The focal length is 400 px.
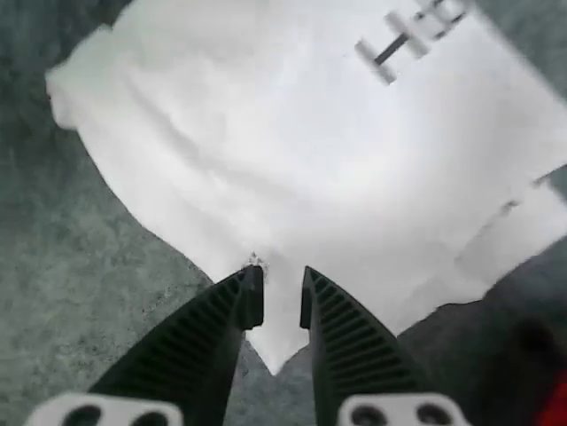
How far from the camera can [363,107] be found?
173mm

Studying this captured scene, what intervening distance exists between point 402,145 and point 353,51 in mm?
45

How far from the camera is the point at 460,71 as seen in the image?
0.572ft

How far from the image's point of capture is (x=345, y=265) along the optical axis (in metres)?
0.181

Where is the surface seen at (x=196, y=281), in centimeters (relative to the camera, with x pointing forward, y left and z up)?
(18.0, 3.7, -3.3)

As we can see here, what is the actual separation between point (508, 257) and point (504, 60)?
8.8cm

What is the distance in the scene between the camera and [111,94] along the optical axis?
161 millimetres

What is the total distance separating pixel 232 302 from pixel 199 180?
0.071 metres

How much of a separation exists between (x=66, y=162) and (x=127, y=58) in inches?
1.94

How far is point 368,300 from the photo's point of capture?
0.598 ft

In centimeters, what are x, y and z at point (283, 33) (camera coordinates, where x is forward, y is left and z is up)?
(16.4, -0.1, 7.1)

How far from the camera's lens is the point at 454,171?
7.05 inches

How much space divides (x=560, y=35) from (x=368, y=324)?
164 mm

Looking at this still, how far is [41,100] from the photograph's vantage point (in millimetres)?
162

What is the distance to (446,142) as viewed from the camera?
0.584 feet

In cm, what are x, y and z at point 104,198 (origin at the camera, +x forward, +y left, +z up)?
(17.0, 7.4, 0.4)

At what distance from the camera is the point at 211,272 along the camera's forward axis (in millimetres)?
179
